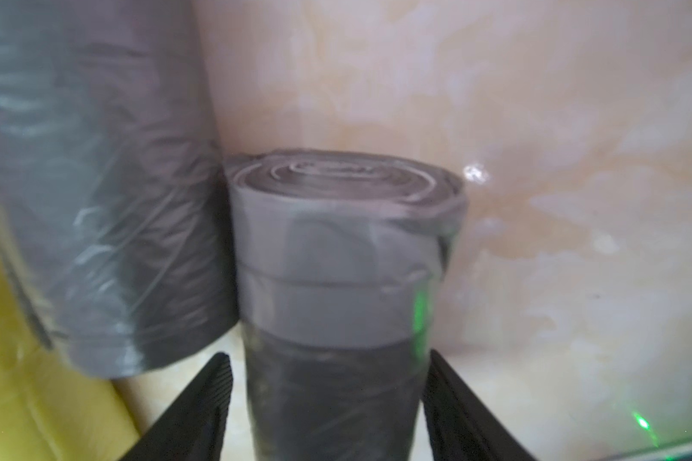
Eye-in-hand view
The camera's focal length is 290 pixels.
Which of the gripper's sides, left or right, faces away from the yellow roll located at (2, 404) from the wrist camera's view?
Right
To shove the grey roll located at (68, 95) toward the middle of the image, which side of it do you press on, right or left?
Left
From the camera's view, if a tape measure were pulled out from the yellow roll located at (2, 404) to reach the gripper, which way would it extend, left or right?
Right
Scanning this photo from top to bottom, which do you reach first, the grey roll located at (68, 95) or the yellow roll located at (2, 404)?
The grey roll
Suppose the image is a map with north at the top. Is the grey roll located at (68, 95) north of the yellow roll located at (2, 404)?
Yes
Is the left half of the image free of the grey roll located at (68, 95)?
No
